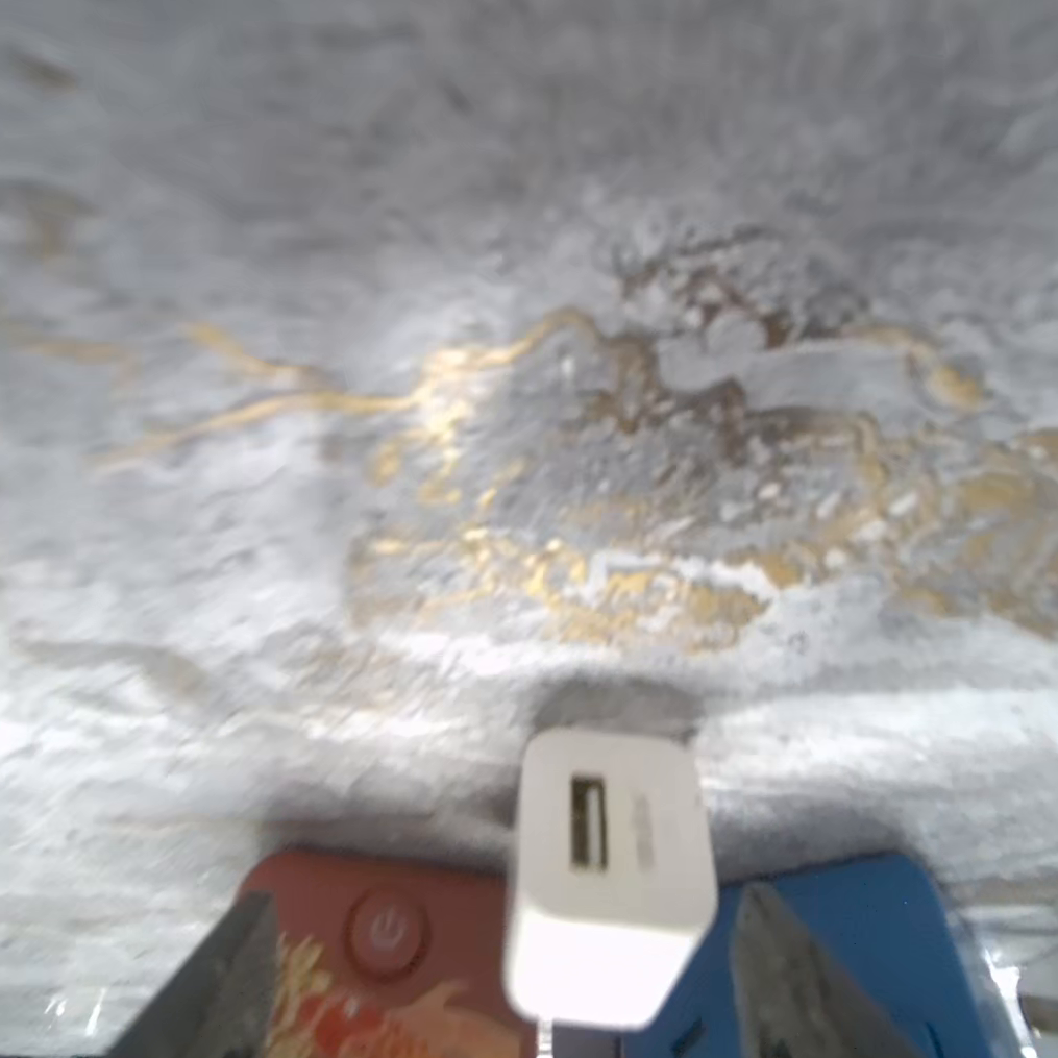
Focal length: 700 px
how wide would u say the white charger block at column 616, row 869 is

Approximately 2.6 cm.

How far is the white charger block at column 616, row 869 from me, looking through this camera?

Approximately 9.1 cm.

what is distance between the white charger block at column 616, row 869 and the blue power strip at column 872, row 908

Approximately 5.6 cm.

